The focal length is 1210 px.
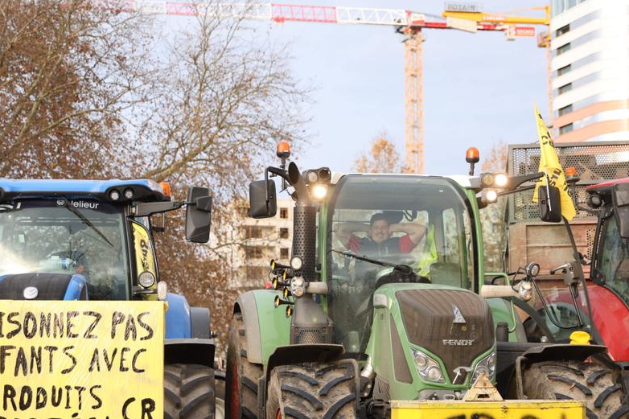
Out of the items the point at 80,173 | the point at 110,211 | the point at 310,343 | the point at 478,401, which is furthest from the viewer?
the point at 80,173

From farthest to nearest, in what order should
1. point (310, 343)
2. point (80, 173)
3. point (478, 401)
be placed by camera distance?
point (80, 173)
point (310, 343)
point (478, 401)

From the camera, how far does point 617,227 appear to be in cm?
973

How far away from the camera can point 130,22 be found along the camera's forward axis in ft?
89.9

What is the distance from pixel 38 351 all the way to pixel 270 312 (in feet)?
7.92

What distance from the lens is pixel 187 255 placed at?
27611 millimetres

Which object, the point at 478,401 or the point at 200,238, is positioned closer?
the point at 478,401

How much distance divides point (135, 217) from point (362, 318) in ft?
8.35

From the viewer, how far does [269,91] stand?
29.9 m

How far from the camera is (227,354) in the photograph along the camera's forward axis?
11509mm

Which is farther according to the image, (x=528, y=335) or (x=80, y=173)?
(x=80, y=173)

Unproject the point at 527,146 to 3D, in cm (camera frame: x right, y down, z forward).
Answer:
(256, -76, 1459)

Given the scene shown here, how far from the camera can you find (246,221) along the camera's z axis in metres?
32.6

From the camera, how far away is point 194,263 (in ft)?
90.8

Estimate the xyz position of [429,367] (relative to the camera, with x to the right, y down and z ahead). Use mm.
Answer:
(759, 1049, 7968)

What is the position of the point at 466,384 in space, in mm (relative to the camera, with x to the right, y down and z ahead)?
(1006, 1163, 7979)

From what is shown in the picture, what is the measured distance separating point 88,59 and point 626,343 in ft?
60.2

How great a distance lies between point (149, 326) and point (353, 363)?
141 centimetres

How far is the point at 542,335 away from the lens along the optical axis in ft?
34.8

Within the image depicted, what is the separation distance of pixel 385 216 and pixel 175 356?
1926 millimetres

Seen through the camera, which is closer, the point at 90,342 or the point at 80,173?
the point at 90,342

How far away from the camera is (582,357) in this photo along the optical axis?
26.8 ft

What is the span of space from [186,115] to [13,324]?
69.9 feet
